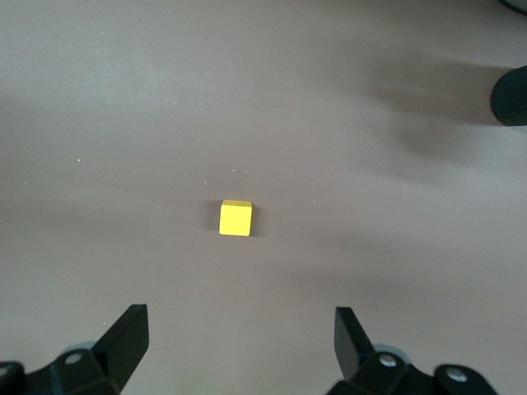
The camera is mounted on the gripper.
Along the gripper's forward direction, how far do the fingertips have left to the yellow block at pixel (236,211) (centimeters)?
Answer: 35.8 cm
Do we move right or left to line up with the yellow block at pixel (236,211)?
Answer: Left
